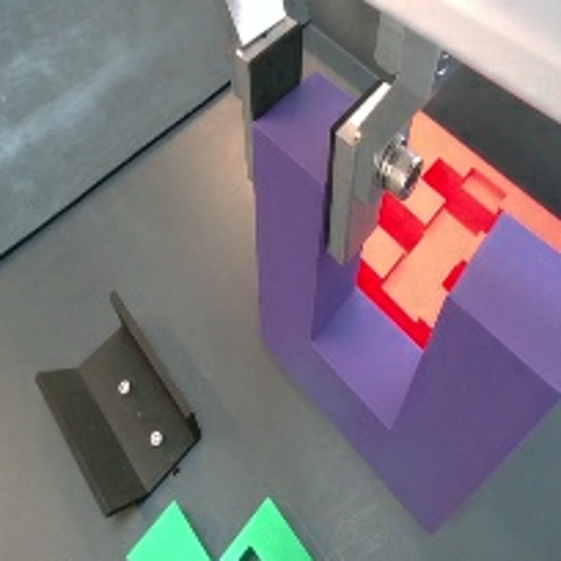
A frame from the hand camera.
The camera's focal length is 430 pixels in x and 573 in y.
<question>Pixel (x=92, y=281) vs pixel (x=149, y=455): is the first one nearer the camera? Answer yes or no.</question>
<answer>no</answer>
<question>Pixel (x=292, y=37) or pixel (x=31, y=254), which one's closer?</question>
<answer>pixel (x=292, y=37)</answer>
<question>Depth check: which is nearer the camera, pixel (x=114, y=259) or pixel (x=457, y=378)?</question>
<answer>pixel (x=457, y=378)</answer>
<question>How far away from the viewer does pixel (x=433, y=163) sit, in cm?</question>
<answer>44.8</answer>
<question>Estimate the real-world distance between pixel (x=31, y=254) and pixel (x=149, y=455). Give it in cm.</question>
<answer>23.1</answer>
